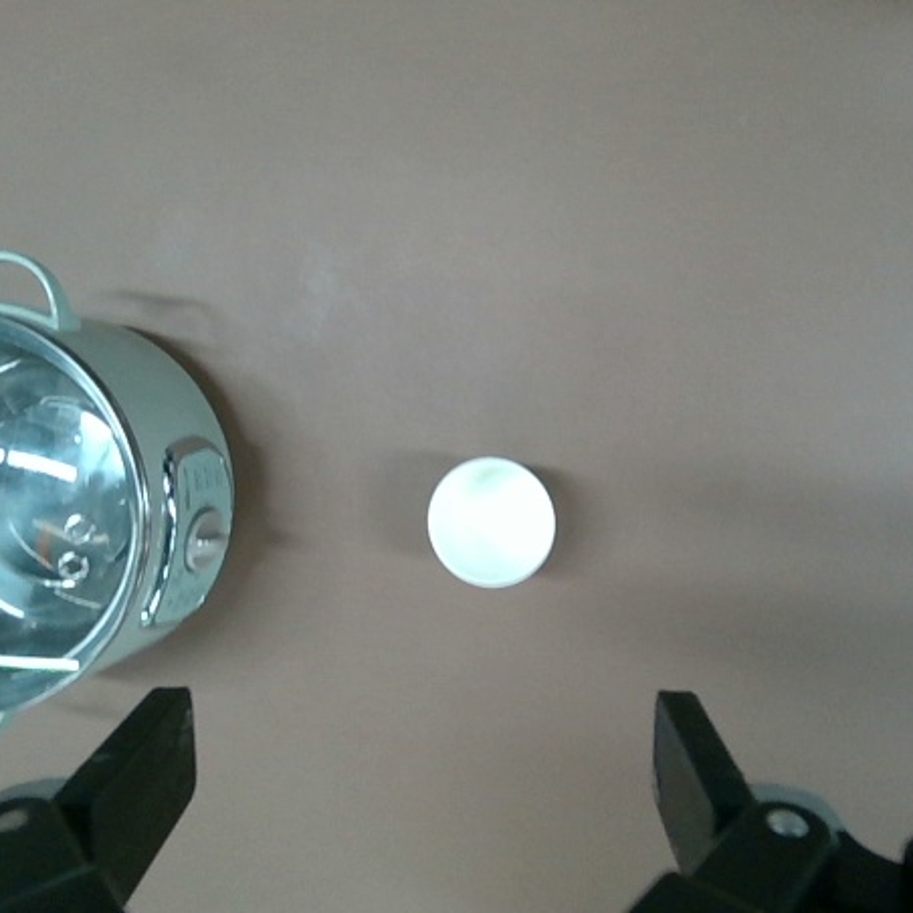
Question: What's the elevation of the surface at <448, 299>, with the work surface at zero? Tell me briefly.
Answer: It's 0.0 centimetres up.

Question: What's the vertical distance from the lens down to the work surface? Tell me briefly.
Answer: It's 55.1 centimetres up.

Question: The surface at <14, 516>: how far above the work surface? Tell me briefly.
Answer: It's 8.6 centimetres up.

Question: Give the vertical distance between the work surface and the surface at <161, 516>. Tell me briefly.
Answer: It's 12.1 centimetres up.

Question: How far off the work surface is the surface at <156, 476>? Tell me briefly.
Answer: It's 12.0 centimetres up.

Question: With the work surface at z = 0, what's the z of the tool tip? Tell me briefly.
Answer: The tips are 39.2 centimetres up.

